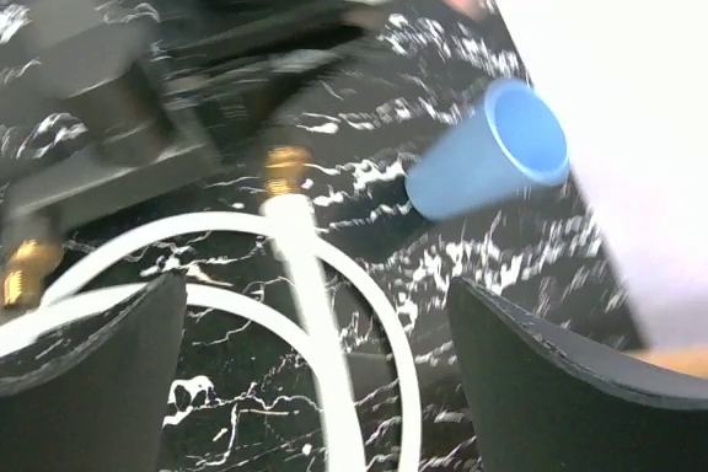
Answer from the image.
- length estimate for the brass-tipped fitting near (35, 259) (cm): 3.7
- depth to the ribbed brass connector near (285, 164) (cm): 26.0
- width across the ribbed brass connector near (285, 164) (cm): 2.1
- the brass-tipped fitting near (35, 259) depth from viewpoint (cm): 25.3
